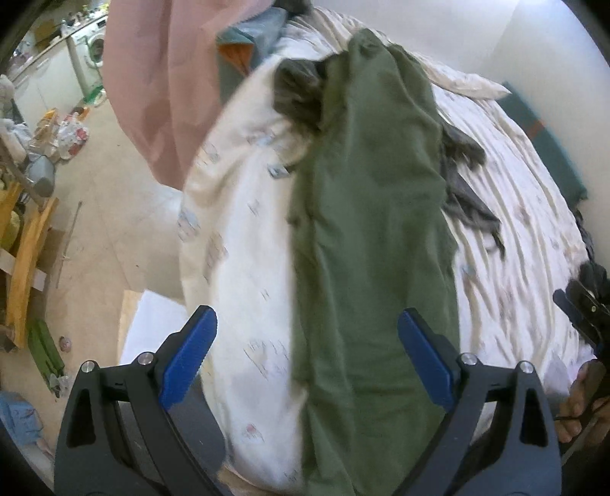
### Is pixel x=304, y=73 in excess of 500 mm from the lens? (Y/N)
N

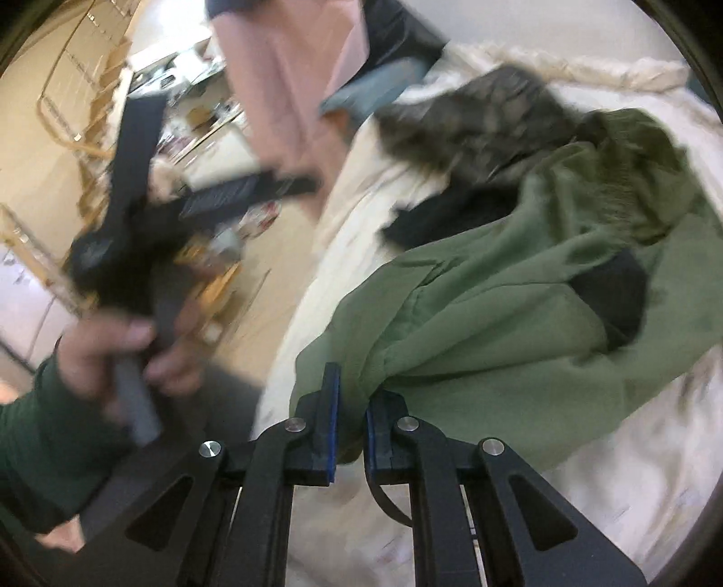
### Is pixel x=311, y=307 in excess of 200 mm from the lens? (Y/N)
Y

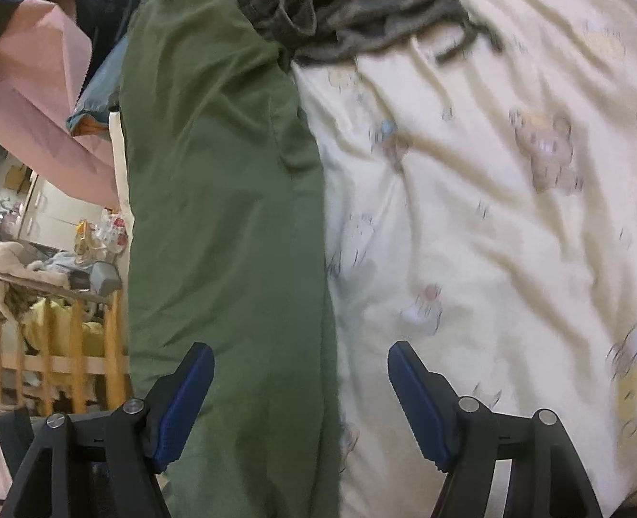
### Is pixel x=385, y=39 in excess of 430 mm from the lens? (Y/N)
N

